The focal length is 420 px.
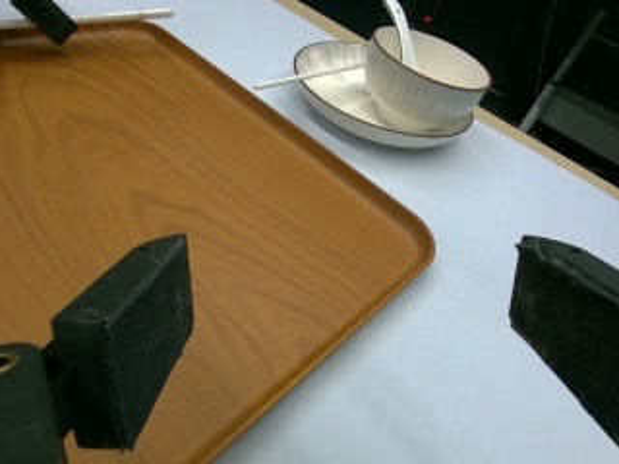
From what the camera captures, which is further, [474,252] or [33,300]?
[474,252]

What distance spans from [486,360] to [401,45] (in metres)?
0.289

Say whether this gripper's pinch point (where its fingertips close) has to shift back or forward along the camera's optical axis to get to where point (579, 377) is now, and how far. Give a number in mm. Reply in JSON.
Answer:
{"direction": "back", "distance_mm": 34}

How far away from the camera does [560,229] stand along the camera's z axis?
1.162 ft

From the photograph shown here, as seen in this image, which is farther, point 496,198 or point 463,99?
point 496,198

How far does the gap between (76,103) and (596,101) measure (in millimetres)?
1668

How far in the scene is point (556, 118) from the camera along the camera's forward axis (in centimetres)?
153.6

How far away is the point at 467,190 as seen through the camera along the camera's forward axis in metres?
0.360

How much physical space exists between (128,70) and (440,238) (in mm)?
292

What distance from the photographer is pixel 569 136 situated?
1542 millimetres

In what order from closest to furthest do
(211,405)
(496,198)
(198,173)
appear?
(211,405) < (198,173) < (496,198)

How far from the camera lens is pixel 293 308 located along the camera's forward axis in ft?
0.748

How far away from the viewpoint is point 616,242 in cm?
36.1

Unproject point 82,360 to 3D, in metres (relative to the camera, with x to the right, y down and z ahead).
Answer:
(-0.036, 0.020, 0.066)

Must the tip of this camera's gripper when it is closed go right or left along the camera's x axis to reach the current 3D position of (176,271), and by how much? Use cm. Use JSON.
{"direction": "left", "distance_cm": 3.9}

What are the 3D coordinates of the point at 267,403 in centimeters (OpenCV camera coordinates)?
(-1.7, 7.2, 17.5)

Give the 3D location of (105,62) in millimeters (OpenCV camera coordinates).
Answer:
(-174, -144, 359)

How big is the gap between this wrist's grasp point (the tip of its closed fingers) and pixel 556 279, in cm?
4.8

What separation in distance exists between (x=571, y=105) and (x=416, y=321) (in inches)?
63.18

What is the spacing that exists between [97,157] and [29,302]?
0.114 metres

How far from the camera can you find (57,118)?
0.961 feet

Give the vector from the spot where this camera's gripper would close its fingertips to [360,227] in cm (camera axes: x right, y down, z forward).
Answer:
(2.5, -1.2, 17.7)

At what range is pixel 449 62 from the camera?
15.87 inches

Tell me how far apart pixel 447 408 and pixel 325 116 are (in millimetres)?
249

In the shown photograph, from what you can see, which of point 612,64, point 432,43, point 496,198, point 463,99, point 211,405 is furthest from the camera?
point 612,64

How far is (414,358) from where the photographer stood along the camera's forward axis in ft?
0.743

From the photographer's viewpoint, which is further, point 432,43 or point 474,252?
point 432,43
